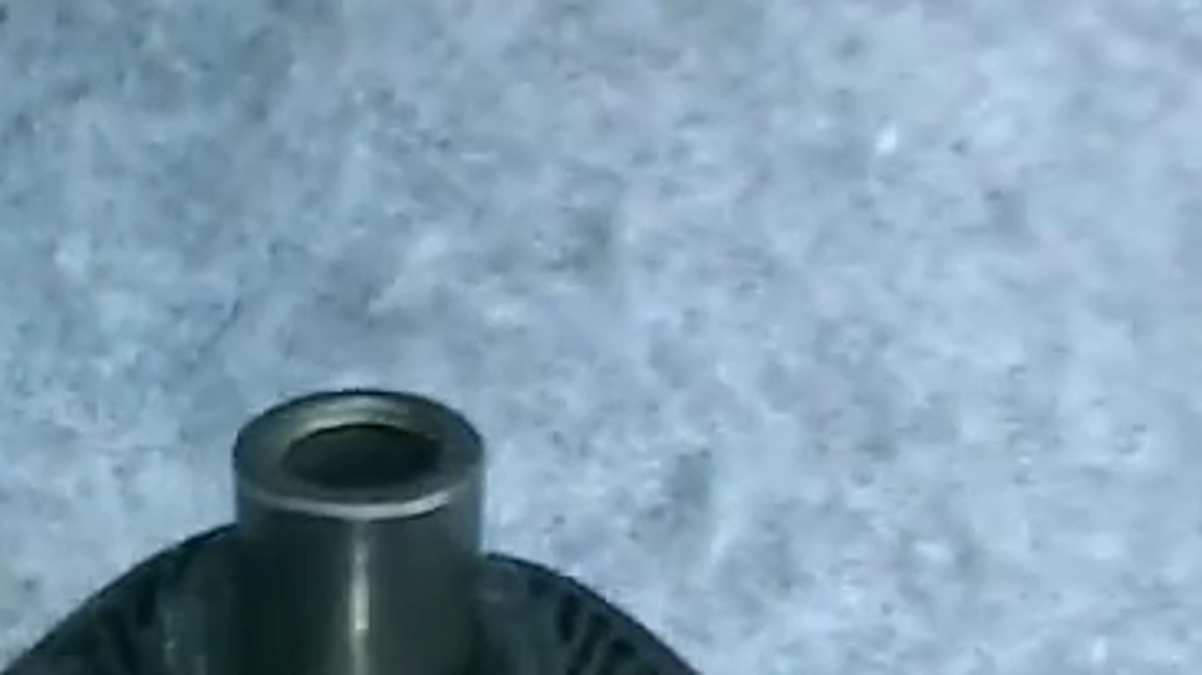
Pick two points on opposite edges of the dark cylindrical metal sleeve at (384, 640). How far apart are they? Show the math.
Physical span ≈ 1.7 cm
Endpoints: (245, 640), (472, 640)
Apparent span = 472 − 245 = 227 px
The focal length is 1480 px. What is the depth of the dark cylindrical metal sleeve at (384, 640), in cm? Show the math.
Depth = focal length × physical span ÷ apparent span = 1480 × 1.7 ÷ 227 = 11.1 cm
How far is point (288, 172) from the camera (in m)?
0.146
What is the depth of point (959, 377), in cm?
15.3
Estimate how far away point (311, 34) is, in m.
0.144
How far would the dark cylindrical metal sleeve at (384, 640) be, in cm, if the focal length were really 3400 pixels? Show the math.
Depth = focal length × physical span ÷ apparent span = 3400 × 1.7 ÷ 227 = 25.5 cm
